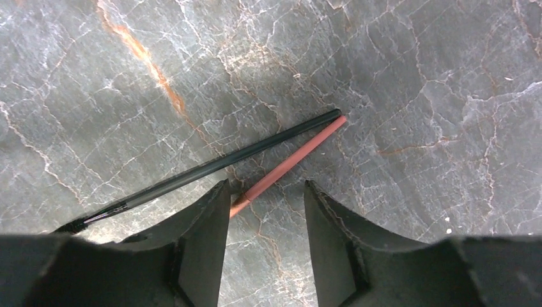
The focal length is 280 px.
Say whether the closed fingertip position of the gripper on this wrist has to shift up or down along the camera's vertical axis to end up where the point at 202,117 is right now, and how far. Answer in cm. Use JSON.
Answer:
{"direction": "up", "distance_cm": 3.7}

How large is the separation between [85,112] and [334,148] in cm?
13.7

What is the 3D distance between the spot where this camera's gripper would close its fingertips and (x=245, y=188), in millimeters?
13

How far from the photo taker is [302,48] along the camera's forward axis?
0.139 metres

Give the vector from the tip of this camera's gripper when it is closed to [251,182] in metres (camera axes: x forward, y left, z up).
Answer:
(0.005, 0.009, 0.001)

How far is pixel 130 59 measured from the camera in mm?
143

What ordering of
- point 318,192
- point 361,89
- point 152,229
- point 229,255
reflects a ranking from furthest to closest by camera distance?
point 229,255 > point 361,89 > point 318,192 > point 152,229

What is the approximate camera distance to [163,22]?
5.47 inches

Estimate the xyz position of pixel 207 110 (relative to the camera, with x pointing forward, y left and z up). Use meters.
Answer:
(0.147, 0.033, 0.023)

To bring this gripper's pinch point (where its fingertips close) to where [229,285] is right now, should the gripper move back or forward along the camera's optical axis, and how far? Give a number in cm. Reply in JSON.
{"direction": "forward", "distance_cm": 1.8}

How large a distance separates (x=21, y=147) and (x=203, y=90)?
11.1 centimetres

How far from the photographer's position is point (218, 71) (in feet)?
0.468

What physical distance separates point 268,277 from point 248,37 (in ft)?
0.445

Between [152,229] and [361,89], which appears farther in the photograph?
[361,89]

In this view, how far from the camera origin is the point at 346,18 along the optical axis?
135 mm

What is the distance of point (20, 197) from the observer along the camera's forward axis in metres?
0.162

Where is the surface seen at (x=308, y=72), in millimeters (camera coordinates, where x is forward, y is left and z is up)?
(141, -20, 42)

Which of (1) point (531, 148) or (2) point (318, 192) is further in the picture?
(1) point (531, 148)

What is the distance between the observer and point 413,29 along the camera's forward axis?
13.5cm

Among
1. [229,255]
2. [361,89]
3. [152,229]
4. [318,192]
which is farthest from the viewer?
[229,255]

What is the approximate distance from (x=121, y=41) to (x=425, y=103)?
0.525 ft

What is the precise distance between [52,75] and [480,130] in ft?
0.751

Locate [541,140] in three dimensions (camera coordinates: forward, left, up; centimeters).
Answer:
(14.3, -14.2, 0.7)

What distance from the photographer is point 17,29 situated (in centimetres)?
14.2

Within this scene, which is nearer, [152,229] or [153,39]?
[152,229]

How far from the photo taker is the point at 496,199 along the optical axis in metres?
0.150
